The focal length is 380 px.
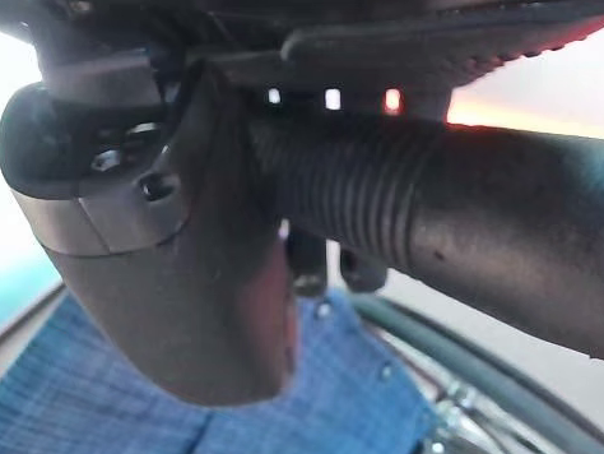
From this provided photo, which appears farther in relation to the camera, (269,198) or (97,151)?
(269,198)

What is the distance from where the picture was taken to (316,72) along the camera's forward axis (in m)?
0.06

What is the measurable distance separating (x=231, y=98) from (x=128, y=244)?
3.0 cm

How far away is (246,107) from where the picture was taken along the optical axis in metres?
0.08

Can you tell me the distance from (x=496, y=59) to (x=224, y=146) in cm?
4.7

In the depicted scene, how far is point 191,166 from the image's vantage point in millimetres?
61

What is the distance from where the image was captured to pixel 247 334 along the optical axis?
0.08 meters

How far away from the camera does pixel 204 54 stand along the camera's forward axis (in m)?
0.06

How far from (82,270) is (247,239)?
2.9cm

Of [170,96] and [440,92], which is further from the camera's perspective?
[440,92]

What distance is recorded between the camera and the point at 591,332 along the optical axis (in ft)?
0.21

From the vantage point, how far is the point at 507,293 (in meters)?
0.06

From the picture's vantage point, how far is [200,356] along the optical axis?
0.262 feet

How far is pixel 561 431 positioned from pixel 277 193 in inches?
12.52

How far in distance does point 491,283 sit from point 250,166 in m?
0.05

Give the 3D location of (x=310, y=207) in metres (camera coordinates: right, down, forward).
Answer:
(0.002, -0.004, 0.078)

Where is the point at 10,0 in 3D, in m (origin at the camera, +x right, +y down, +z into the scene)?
(-0.041, -0.032, 0.054)

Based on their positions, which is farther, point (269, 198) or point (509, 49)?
point (269, 198)

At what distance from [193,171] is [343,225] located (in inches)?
1.17

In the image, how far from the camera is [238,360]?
8.4cm

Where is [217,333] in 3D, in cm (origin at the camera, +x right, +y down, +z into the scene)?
(-1.7, 2.1, 7.8)
